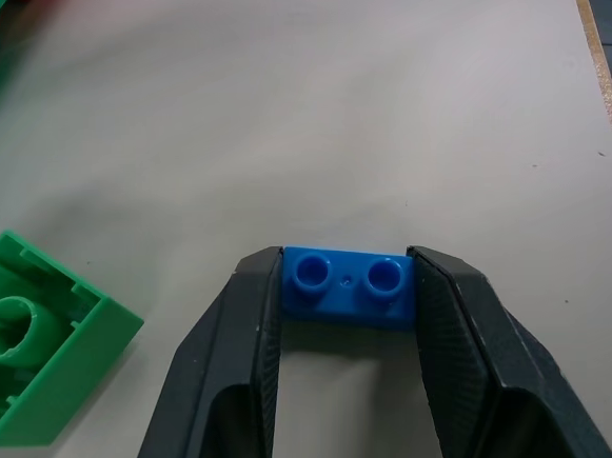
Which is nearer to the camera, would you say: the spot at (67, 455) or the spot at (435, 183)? The spot at (67, 455)
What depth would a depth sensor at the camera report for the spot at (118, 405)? 103 mm
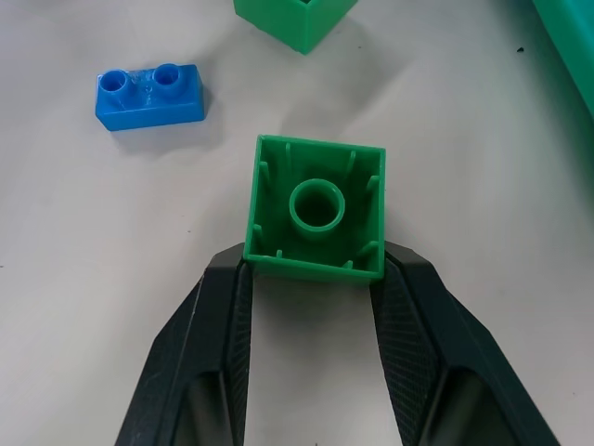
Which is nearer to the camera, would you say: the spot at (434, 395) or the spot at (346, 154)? The spot at (434, 395)
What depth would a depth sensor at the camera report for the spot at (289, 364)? 94 mm
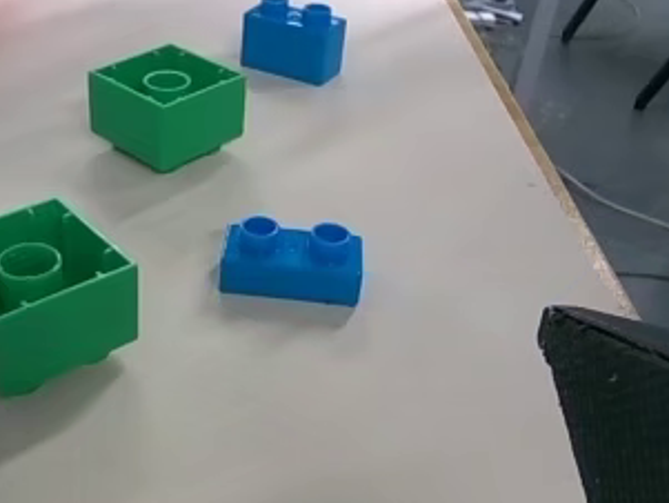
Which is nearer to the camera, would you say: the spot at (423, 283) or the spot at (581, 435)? The spot at (581, 435)
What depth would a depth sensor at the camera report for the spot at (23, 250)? 174 mm
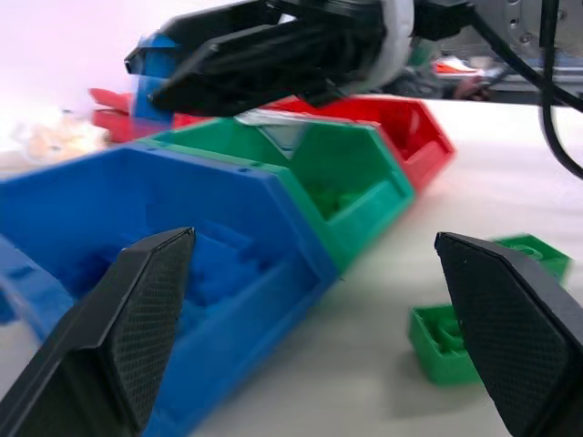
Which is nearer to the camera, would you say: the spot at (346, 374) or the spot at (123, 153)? The spot at (346, 374)
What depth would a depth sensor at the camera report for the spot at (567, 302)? 63 mm
